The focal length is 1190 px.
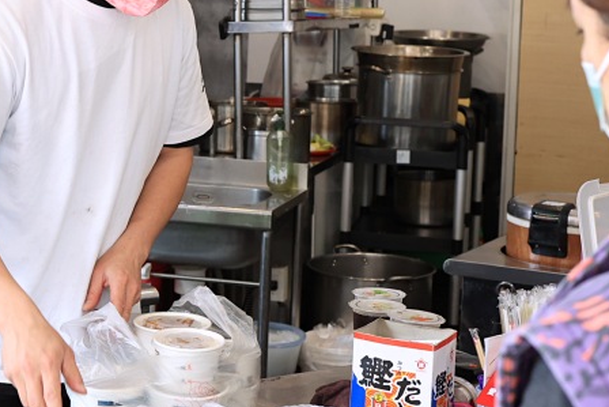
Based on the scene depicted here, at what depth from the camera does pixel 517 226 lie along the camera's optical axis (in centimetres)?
289

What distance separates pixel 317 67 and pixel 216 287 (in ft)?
6.58

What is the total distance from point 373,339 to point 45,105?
77 cm

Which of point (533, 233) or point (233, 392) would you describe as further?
point (533, 233)

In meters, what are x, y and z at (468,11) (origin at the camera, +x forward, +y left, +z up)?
(7.75, -1.04, 1.23)

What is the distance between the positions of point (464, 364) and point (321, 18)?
10.8ft

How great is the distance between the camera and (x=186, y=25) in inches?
96.3

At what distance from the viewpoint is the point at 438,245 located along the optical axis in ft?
19.4

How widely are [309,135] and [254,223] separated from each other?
40.0 inches

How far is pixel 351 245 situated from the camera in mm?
5963

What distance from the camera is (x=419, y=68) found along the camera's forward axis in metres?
5.76

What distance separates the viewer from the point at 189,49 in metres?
2.46

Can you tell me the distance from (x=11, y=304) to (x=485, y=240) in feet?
19.0

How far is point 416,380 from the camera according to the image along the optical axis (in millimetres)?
1734

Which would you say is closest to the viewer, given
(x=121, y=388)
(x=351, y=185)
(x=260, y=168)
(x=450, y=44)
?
(x=121, y=388)

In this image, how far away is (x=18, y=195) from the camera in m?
2.13

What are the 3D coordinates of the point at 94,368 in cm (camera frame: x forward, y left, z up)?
(181, 32, -25)

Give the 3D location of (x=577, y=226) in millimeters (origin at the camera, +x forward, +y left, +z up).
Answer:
(2806, -612, -50)

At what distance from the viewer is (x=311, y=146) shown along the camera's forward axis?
5929 mm

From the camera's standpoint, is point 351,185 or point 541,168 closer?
point 351,185

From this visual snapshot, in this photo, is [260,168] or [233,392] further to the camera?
[260,168]

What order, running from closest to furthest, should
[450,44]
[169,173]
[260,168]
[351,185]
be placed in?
[169,173] → [260,168] → [351,185] → [450,44]

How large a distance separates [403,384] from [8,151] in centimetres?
84
